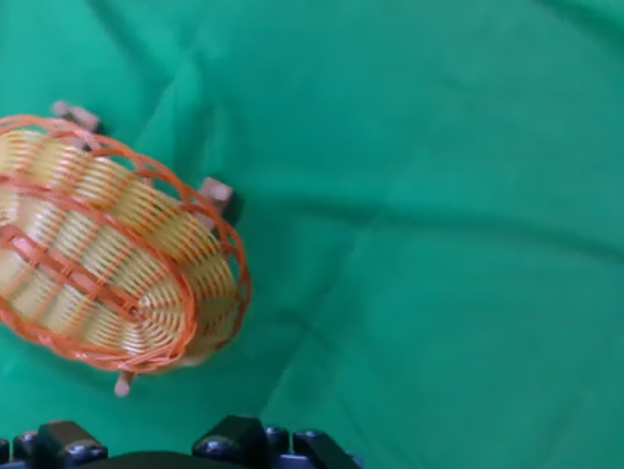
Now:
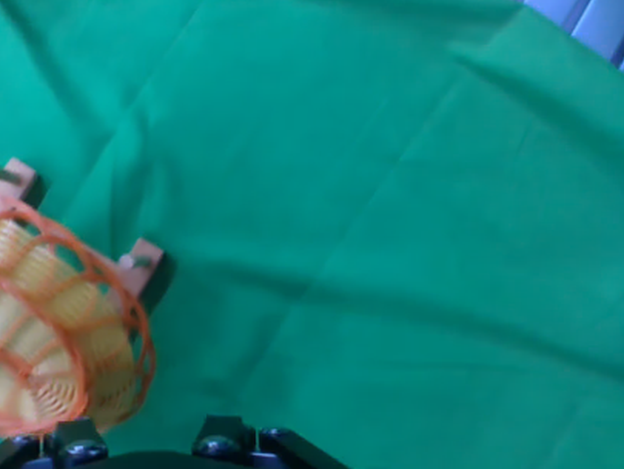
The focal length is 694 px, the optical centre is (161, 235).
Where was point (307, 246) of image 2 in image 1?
[372, 174]
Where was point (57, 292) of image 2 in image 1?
[159, 223]
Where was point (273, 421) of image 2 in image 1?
[350, 347]
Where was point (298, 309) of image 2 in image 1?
[367, 236]
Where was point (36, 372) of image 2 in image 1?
[141, 304]
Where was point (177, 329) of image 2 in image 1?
[250, 265]
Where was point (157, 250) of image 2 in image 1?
[227, 188]
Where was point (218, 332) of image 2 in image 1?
[290, 265]
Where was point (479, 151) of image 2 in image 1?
[533, 70]
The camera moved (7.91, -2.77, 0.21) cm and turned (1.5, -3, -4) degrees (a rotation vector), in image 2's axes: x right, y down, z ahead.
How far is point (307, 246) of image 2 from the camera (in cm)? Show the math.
Same point in image 1: (372, 174)
Lens distortion: small
Corrected for the turn = (372, 174) rotated by (-1.5, 3, 4) degrees = (415, 208)
Disparity in x = 415 - 307 = 108 px
Pixels from centre = 415 - 161 = 254 px
Depth = (focal length · move right - pixels from centre · move ahead) / disparity = (694 · 7.91 - 254 · 0.21) / 108 = (5489.54 - 53.34) / 108 = 5436.2 / 108 = 50.3 cm
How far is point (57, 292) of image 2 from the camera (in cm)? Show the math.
Same point in image 1: (159, 223)
Lens distortion: small
Corrected for the turn = (159, 223) rotated by (-1.5, 3, 4) degrees = (196, 242)
Disparity in x = 196 - 57 = 139 px
Pixels from centre = 196 - 161 = 35 px
Depth = (focal length · move right - pixels from centre · move ahead) / disparity = (694 · 7.91 - 35 · 0.21) / 139 = (5489.54 - 7.35) / 139 = 5482.19 / 139 = 39.4 cm
